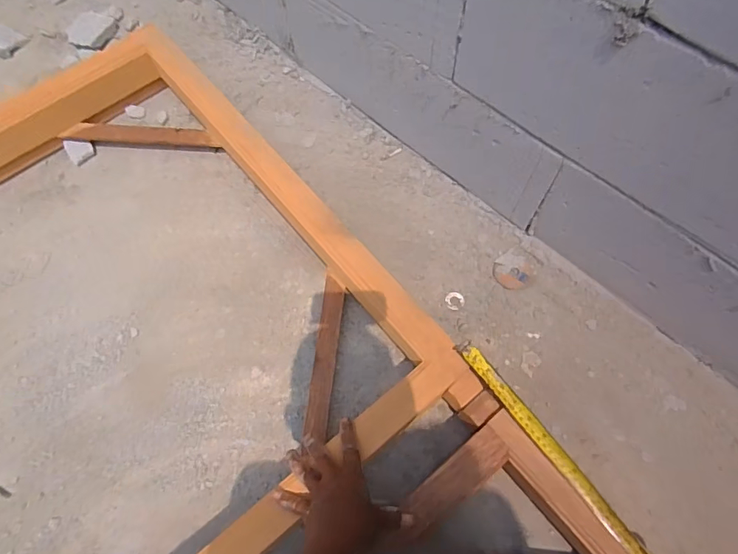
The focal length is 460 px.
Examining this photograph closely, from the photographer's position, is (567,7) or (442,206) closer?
(567,7)

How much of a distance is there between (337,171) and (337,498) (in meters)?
0.577

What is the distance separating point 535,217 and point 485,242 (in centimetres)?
9.3

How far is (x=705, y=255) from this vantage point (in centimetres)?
56.8

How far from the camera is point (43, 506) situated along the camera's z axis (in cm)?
68.3

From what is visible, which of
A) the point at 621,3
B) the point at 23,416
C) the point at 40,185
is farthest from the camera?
the point at 40,185

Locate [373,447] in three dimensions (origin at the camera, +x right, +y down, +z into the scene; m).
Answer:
(0.005, 0.219, 0.595)

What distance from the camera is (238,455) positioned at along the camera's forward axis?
0.697 meters

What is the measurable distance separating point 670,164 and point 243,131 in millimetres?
622

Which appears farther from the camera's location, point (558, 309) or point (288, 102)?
point (288, 102)

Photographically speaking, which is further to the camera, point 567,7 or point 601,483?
point 601,483

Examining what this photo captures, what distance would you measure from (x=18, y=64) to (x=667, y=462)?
1470 mm

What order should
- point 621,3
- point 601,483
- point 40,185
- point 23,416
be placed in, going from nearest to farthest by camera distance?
1. point 621,3
2. point 601,483
3. point 23,416
4. point 40,185

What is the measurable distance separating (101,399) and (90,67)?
63.0 centimetres

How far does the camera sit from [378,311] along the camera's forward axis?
67.8 cm

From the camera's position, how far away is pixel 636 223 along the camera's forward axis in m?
0.620

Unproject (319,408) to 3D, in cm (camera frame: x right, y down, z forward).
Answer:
(-7.2, 19.2, 67.8)

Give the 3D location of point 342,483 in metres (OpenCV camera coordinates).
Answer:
(-0.031, 0.241, 0.540)

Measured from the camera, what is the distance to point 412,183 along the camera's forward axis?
0.868 m

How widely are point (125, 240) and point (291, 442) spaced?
1.544 ft

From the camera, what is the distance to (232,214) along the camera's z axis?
857mm

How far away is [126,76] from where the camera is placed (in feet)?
3.011

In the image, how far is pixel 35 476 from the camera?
698 mm
